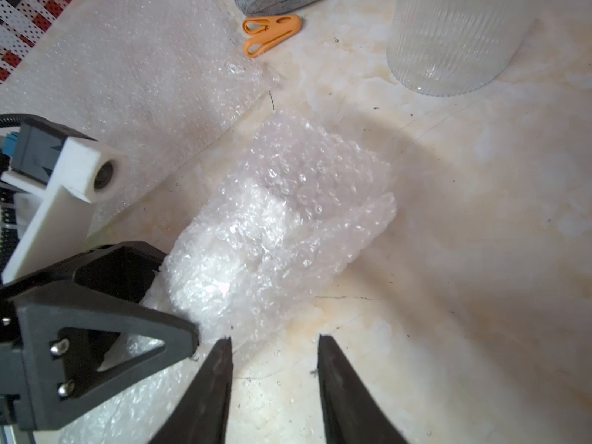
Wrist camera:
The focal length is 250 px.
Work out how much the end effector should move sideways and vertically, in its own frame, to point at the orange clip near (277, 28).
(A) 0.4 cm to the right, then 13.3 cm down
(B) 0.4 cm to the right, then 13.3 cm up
(B)
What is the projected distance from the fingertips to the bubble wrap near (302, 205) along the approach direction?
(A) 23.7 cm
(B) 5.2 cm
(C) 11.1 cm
(B)
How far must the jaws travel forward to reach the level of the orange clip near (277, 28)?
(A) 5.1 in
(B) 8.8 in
(B)
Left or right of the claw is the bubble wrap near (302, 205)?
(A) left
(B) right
(B)
